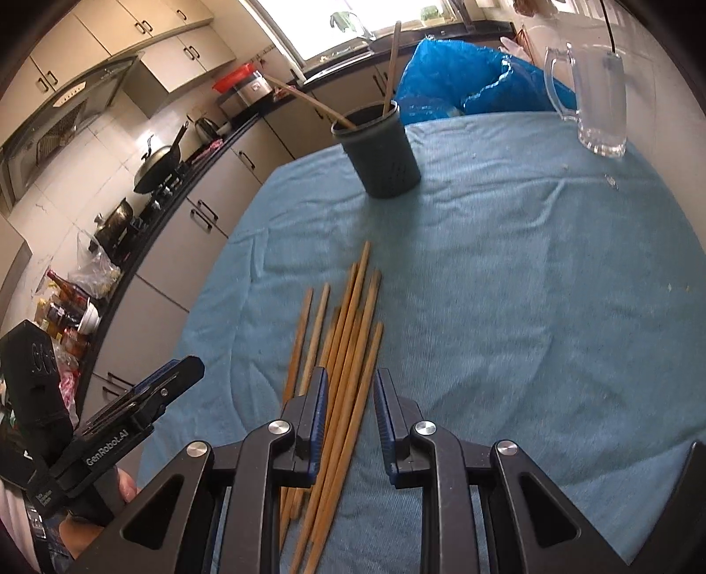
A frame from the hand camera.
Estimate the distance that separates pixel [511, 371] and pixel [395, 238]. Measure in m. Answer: roughly 0.170 meters
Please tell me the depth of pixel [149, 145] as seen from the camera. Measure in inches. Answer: Approximately 34.8 inches.
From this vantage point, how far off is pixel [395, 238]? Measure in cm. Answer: Somewhere near 26.7 centimeters.
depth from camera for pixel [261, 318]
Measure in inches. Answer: 11.6 inches or so.
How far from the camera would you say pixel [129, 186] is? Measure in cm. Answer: It's roughly 103.4 centimeters from the lens.
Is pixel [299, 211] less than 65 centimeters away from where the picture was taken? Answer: yes
